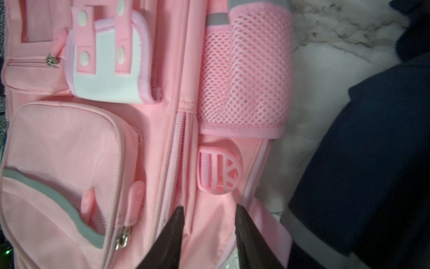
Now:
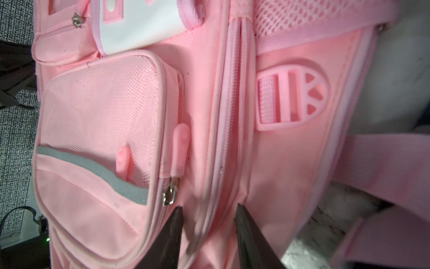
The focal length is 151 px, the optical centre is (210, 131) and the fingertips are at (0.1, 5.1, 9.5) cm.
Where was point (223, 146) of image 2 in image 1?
[167, 205]
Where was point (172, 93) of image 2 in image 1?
[131, 155]
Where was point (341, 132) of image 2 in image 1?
[248, 204]
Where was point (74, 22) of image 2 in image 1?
[48, 62]
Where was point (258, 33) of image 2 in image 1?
[202, 118]
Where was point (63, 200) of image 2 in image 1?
[29, 227]
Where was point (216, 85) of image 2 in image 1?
[165, 157]
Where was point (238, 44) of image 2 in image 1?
[182, 131]
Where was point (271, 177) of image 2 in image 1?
[206, 224]
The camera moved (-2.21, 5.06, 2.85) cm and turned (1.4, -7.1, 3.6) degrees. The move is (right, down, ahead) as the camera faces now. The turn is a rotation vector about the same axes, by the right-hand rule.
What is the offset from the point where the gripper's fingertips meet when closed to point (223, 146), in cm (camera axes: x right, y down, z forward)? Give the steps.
In image 1: (167, 205)
Lens distortion: small, but non-square pixels can throw off triangulation
Depth by eye ≈ 8.8 cm
Right of the camera = (x − centre x) × depth ÷ focal length = (223 − 210) × 8.8 ÷ 151 = 0.8 cm
Down from the camera = (y − centre y) × depth ÷ focal length = (146 − 131) × 8.8 ÷ 151 = 0.9 cm
From the fingertips = (right, down, depth) − fingertips = (0.8, 0.9, 8.8) − (0.1, 5.1, 9.5) = (0.7, -4.2, -0.7) cm
If I closed now, would that point be between the fingertips? no
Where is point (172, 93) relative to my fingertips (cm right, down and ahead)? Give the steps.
In image 1: (131, 155)
Lens distortion: small
Without the rotation = (131, 155) rotated by (-1.4, 7.1, -3.6) degrees = (155, 162)
Parallax in y = 162 − 93 = 69 px
Pixels from centre = 162 − 131 = 31 px
Depth = (focal length × move down − pixels from centre × move ahead) ÷ parallax = (151 × 5.06 − 31 × 2.85) ÷ 69 = (764.06 − 88.35) ÷ 69 = 675.71 ÷ 69 = 9.8 cm
Right of the camera ≈ -2.4 cm
Down from the camera ≈ -2.3 cm
From the fingertips = (right, down, depth) − fingertips = (-2.4, -2.3, 9.8) − (0.1, 5.1, 9.5) = (-2.5, -7.4, 0.3) cm
If I closed now, would that point be between the fingertips? no
